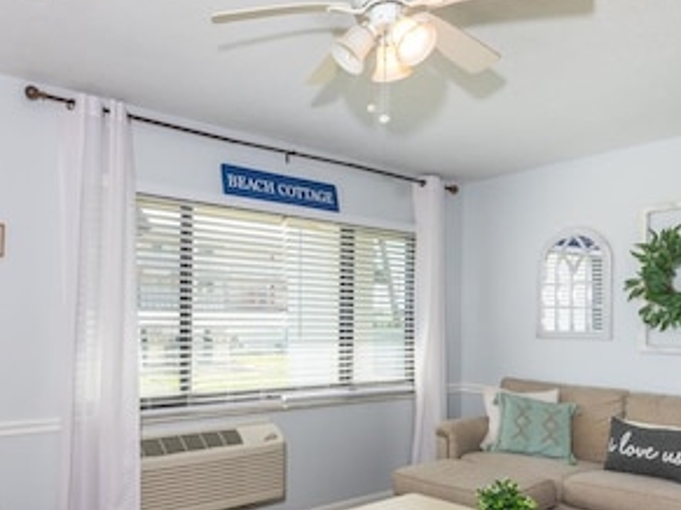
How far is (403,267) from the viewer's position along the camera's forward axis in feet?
15.9

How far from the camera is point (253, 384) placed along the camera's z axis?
3772 millimetres

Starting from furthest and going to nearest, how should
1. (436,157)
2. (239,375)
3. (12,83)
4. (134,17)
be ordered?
(436,157), (239,375), (12,83), (134,17)

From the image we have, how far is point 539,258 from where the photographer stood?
4.82 m

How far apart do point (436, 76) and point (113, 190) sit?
166 cm

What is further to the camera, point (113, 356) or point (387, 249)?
point (387, 249)

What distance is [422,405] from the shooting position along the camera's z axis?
15.1 ft

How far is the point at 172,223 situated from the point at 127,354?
2.75 feet

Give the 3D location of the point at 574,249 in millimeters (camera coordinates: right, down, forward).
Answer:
(1581, -3, 4638)

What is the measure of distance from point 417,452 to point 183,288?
7.23 ft

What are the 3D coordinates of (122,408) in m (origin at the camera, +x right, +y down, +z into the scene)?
(-1.10, 0.77, 2.94)

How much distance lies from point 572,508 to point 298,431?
5.37 ft

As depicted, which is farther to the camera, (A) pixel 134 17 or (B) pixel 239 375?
(B) pixel 239 375

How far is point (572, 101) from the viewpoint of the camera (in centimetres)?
356

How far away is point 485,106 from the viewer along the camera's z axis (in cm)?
356

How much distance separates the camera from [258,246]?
3.90m

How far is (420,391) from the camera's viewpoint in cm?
462

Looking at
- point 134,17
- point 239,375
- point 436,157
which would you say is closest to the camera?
point 134,17

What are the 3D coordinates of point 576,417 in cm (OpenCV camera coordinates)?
(148, 106, 412)

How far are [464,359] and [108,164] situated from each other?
128 inches

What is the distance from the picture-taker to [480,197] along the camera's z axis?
17.1 feet

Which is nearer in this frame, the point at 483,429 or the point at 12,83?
the point at 12,83

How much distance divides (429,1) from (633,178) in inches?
116
